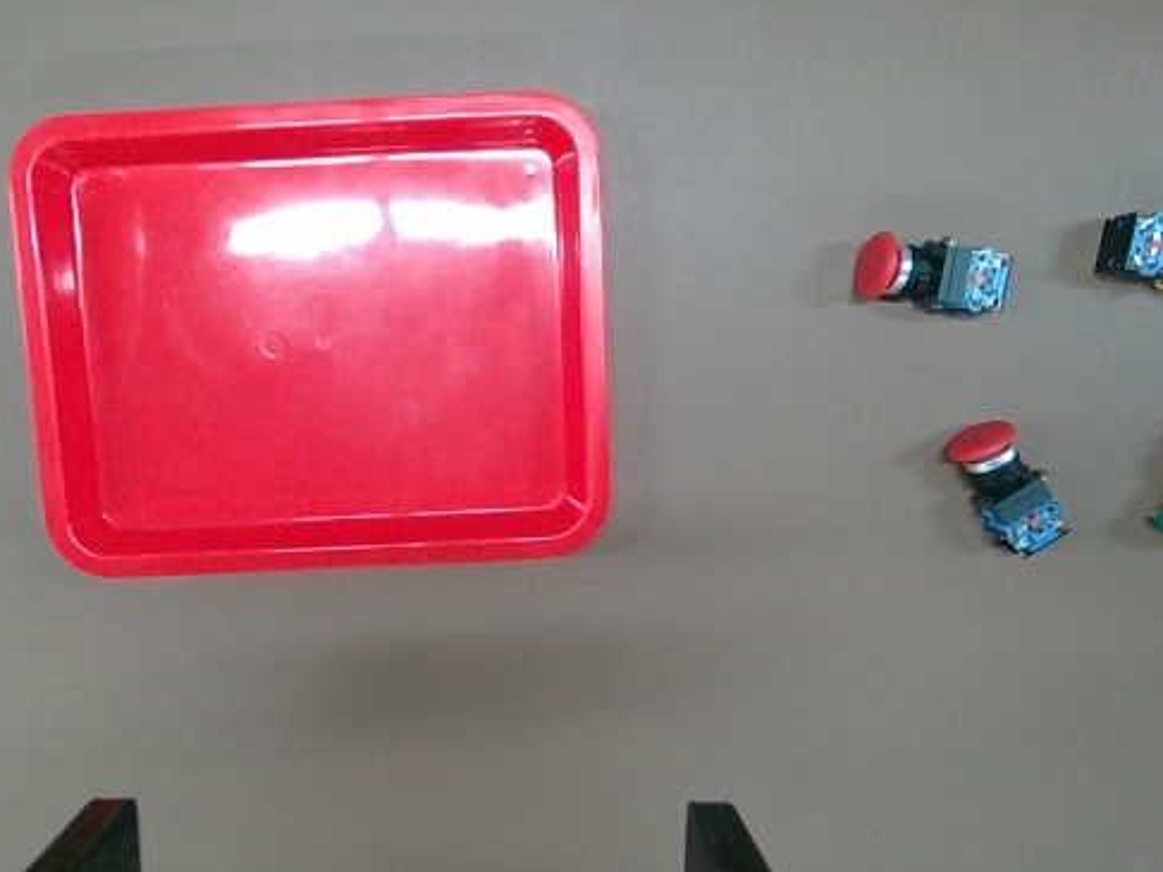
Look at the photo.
Query: Which half of the frame is the worse place to drop a tool that must not touch the red button at (982, 443), right or left?
[A] left [B] right
Result: B
Query: Would a gripper starting at the right edge of the image have more or less risk of hitting the red tray at (314, 318) than one at the left edge?
[A] more [B] less
Result: B
Query: Suppose the image is cut in two down the middle and only the right piece is saved. Is the red button at (982, 443) in the saved piece?
[A] yes [B] no
Result: A
